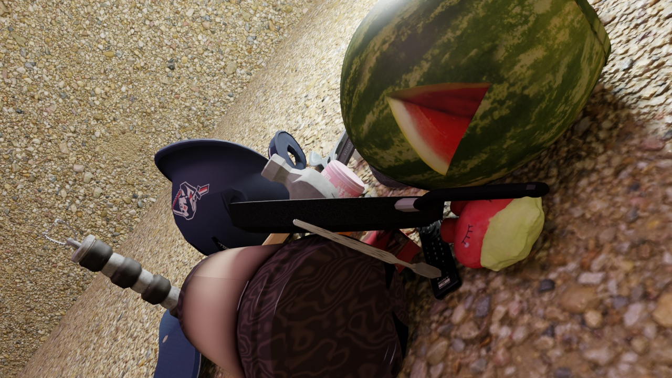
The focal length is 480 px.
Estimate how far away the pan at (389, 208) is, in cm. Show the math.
Endpoints: (229, 216), (547, 194)
True span ≈ 30.4 cm
Span in pixels = √((547 - 229)² + (216 - 194)²) = 319 px
Distance from the camera = focal length × true span / span in pixels = 480 × 30.4 / 319 = 45.7 cm
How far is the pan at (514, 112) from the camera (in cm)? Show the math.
Endpoints: (343, 62), (606, 62)
True span ≈ 35.1 cm
Span in pixels = 606 - 343 = 263 px
Distance from the camera = focal length × true span / span in pixels = 480 × 35.1 / 263 = 64.1 cm
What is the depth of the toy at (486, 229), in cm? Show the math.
Endpoints: (440, 230), (542, 230)
True span ≈ 9.7 cm
Span in pixels = 542 - 440 = 102 px
Distance from the camera = focal length × true span / span in pixels = 480 × 9.7 / 102 = 45.6 cm
